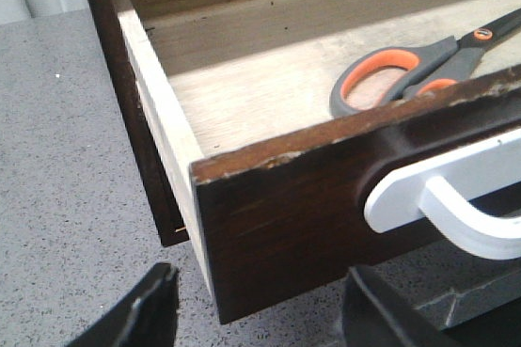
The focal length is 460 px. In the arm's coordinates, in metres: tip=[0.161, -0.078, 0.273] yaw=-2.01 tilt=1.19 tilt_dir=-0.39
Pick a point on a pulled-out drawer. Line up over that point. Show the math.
Pulled-out drawer: at (269, 211)
Where the gripper would land: below the image
Error right in the image ≈ 0.003 m
Error up in the image ≈ 0.030 m
Image right, in the arm's axes = (cos(yaw), sin(yaw)) = (cos(-2.01), sin(-2.01)) = (-0.425, -0.905)
Image up, in the arm's axes = (-sin(yaw), cos(yaw)) = (0.905, -0.425)
Move = error right × image right + error up × image up = 0.003 × (-0.425, -0.905) + 0.030 × (0.905, -0.425) = (0.026, -0.015) m
Target = tip + move = (0.161, -0.078) + (0.026, -0.015) = (0.187, -0.093) m
Distance to move = √(0.026² + (-0.015)²) = 0.030 m
Lined up before moving (within 0.02 m)? 0.030 ≥ 0.02, so no
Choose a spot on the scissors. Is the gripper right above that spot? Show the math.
Scissors: at (430, 56)
Where the gripper would land: below the image
Error right in the image ≈ 0.099 m
Error up in the image ≈ 0.190 m
Image right, in the arm's axes = (cos(yaw), sin(yaw)) = (cos(-2.01), sin(-2.01)) = (-0.425, -0.905)
Image up, in the arm's axes = (-sin(yaw), cos(yaw)) = (0.905, -0.425)
Move = error right × image right + error up × image up = 0.099 × (-0.425, -0.905) + 0.190 × (0.905, -0.425) = (0.130, -0.170) m
Target = tip + move = (0.161, -0.078) + (0.130, -0.170) = (0.291, -0.248) m
Distance to move = √(0.130² + (-0.170)²) = 0.214 m
Lined up (within 0.02 m)? 0.214 ≥ 0.02, so no
